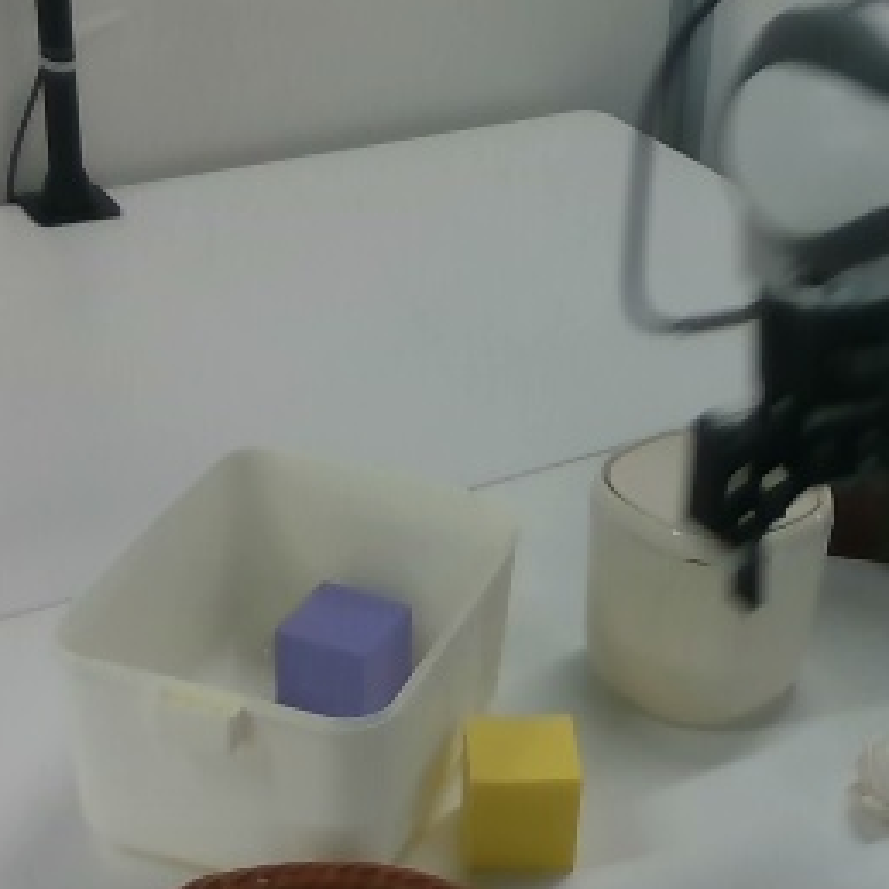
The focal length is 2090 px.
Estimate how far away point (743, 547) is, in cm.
102.7
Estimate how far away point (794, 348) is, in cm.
97.5
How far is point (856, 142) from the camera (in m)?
0.782
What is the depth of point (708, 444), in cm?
100.0
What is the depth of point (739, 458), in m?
0.995
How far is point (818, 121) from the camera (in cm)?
78.8
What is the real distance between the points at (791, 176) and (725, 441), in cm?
20.3
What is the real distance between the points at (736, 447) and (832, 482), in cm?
6.5
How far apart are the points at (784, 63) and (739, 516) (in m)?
0.282
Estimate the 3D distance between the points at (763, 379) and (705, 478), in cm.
5.5
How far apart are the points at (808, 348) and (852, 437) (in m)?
0.068
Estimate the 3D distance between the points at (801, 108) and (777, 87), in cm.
1.5
